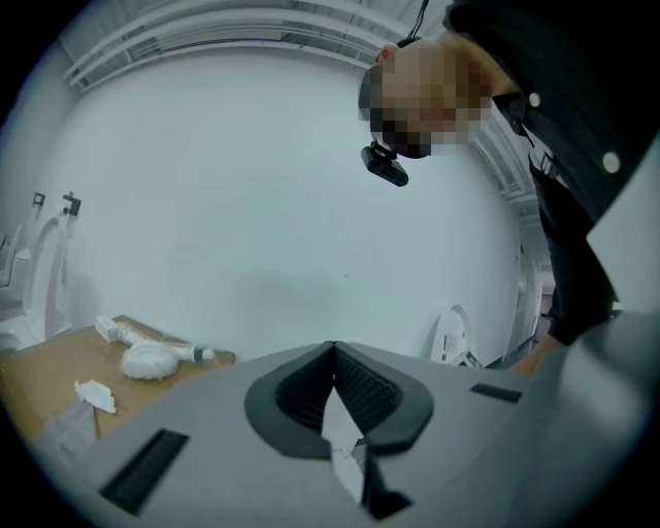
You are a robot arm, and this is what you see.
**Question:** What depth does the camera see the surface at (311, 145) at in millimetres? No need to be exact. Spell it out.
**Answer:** Six hundred ten millimetres

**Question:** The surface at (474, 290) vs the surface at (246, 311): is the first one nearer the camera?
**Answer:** Nope

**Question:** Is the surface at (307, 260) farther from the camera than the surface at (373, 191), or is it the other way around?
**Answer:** The surface at (373, 191)

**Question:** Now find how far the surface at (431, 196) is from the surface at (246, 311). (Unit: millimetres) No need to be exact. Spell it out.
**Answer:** One thousand one hundred thirty-eight millimetres

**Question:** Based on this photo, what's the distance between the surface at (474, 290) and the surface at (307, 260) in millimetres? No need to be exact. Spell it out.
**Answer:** One thousand two hundred fifty-five millimetres

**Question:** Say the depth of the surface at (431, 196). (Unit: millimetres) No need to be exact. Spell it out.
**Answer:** Eight hundred seventeen millimetres

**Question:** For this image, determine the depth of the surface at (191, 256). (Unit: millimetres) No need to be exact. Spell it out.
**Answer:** Four hundred sixty millimetres

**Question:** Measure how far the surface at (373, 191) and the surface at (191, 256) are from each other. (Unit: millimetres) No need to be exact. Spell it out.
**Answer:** Eight hundred nineteen millimetres

